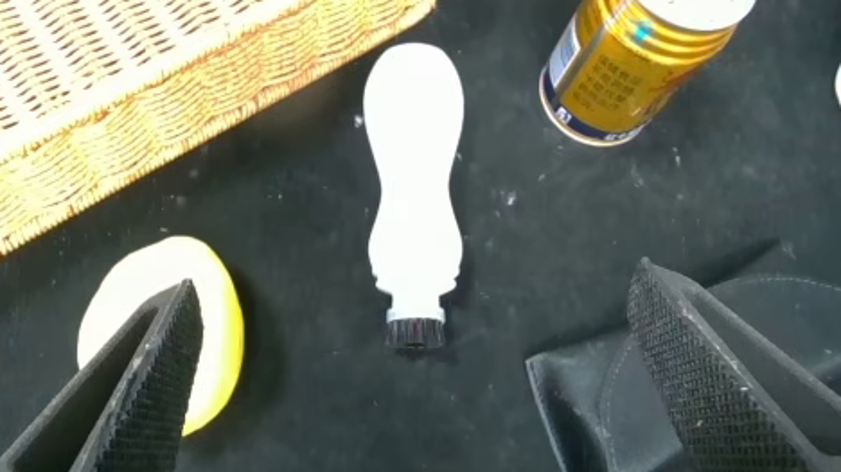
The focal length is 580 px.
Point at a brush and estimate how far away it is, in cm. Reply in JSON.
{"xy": [412, 151], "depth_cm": 27.9}
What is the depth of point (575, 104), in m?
0.300
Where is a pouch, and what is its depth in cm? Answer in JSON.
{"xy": [649, 420], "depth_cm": 24.9}
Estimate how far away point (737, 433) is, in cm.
8.6
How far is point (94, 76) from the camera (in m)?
0.300
